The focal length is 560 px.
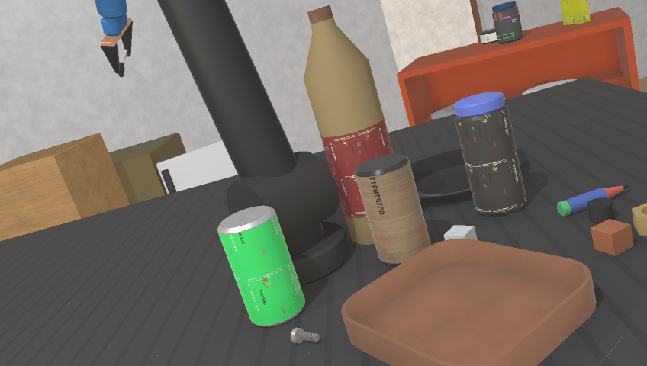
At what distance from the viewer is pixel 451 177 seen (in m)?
0.899

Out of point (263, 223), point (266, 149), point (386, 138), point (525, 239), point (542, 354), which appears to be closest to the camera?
point (542, 354)

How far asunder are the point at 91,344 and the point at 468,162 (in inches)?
20.94

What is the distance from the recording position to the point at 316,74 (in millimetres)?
692

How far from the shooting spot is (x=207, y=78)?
2.204 feet

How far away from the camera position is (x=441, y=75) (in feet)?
6.401

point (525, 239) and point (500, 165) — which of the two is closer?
point (525, 239)

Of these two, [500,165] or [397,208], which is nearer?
[397,208]

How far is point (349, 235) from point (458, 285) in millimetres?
247

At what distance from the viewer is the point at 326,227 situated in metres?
0.757

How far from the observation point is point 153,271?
897 millimetres

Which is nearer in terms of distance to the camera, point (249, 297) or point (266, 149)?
point (249, 297)

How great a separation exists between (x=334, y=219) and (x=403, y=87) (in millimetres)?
921

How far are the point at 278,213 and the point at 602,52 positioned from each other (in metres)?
1.495

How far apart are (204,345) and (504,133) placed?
434 millimetres

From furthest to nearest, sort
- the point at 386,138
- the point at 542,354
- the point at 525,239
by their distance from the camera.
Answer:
the point at 386,138
the point at 525,239
the point at 542,354

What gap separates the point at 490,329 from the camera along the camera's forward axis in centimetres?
49.2

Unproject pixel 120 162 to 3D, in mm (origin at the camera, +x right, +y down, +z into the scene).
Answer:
(-763, -76, 2091)

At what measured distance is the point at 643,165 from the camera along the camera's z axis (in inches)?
28.98

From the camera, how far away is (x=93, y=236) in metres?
1.226

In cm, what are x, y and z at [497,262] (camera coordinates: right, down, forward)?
(18.3, 8.4, 58.7)

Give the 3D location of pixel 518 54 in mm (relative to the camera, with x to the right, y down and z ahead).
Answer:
(642, -424, 1836)

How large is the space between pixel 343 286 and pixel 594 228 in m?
0.278
